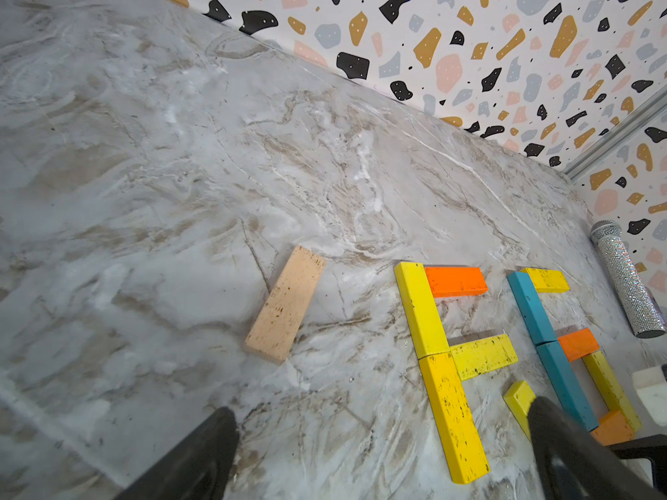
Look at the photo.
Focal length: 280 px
how far forward along the tool axis is the beige plank at pixel (x=285, y=303) relative to the finger tips
Report lengths in centimeters. No need to be exact. Write numbers in words.
=> Eleven centimetres.
Would the short yellow top plank at pixel (x=546, y=279) remain out ahead of the end effector after it moves 10 centimetres forward? Answer yes or no.
=> Yes.
Lateral offset direction of the orange crossbar at pixel (x=578, y=344) relative to the TCP: left or right?
=> Right.
distance from camera to the orange crossbar at pixel (x=578, y=344) (centimeters)? No need to be exact. Write numbers in words.
=> Thirty-six centimetres.
Could you estimate how far the yellow side plank at pixel (x=611, y=390) is from the fingertips of the gripper (centimeters)? No need to be exact. Write numbers in words.
=> Forty-one centimetres.
